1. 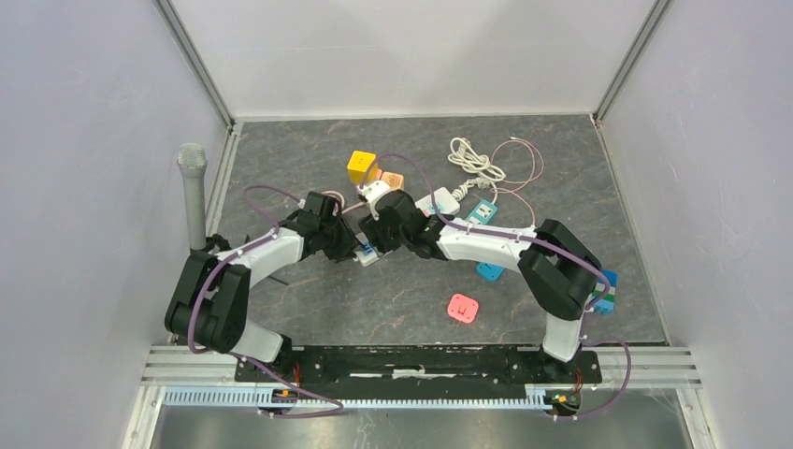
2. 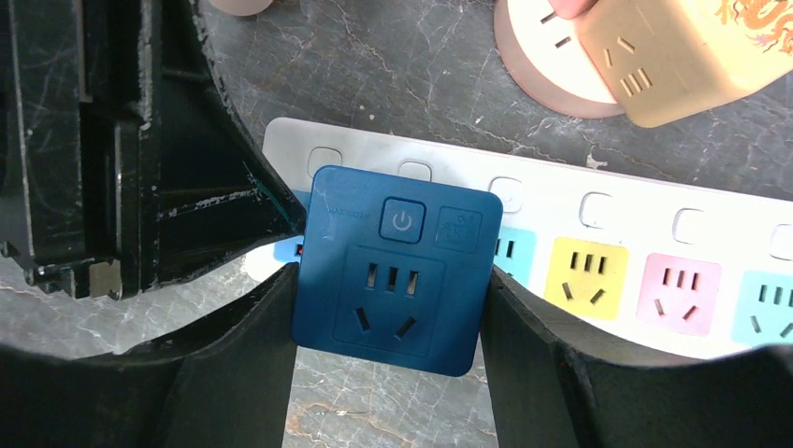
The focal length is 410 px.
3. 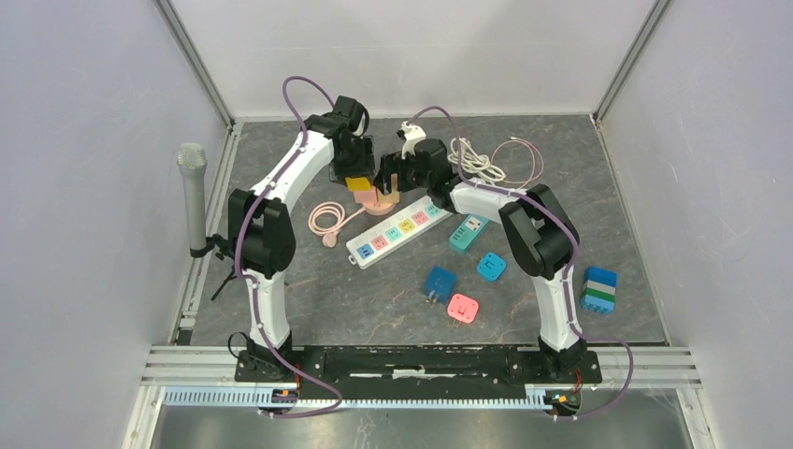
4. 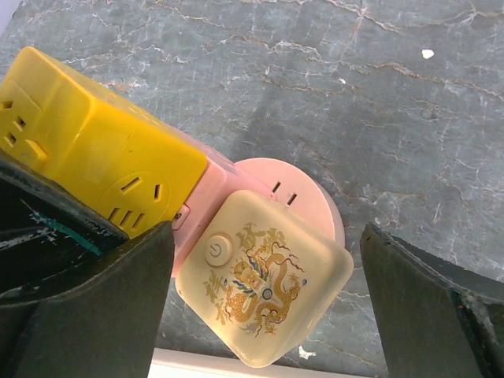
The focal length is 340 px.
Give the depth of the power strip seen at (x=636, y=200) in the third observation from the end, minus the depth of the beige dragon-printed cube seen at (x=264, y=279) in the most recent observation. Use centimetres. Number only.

4.4

